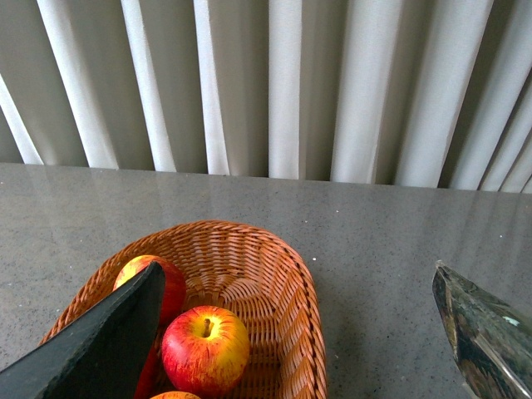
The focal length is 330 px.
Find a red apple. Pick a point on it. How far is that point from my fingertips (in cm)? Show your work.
Where the fingertips would meet: pixel (294, 274), depth ≈ 10.2 cm
Red apple: pixel (205, 342), depth ≈ 26.1 cm
Forward = object depth - fingertip depth = 26.1 - 10.2 = 15.9 cm
Right of the fingertips ≈ -5.6 cm
Down from the fingertips ≈ 8.8 cm
Distance = √(forward² + right² + down²) = √(15.9² + (-5.6)² + 8.8²) = 19.0 cm
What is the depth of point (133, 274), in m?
0.325
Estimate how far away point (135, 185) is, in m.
0.673
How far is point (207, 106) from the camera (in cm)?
61.5
